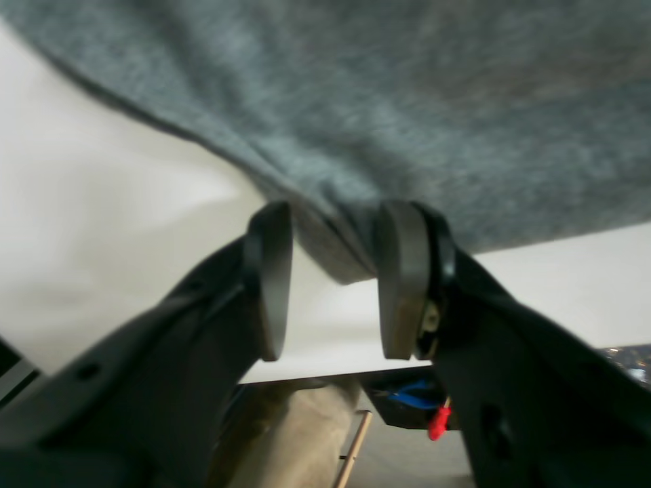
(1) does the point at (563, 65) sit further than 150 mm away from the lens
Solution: No.
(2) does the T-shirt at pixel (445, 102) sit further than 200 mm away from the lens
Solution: No.
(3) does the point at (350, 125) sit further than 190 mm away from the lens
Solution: No.
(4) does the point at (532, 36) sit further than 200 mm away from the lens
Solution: No.
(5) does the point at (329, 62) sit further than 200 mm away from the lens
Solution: No.
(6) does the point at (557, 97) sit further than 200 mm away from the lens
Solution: No.
